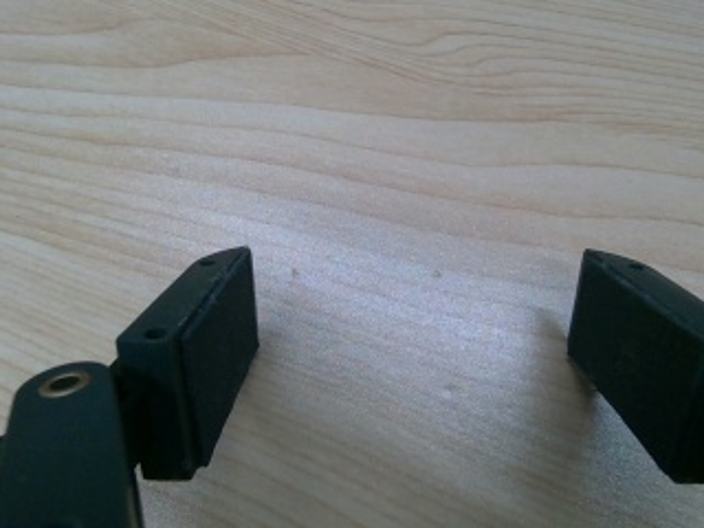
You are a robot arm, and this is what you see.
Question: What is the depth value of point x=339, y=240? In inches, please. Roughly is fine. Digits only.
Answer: 5

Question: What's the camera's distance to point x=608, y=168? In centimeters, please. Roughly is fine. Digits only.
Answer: 14

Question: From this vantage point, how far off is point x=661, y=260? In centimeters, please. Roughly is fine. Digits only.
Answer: 13

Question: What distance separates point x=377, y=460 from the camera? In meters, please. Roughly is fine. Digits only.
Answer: 0.11

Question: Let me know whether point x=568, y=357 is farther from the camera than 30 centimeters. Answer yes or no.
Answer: no

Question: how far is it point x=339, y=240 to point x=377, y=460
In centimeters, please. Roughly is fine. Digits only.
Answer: 6

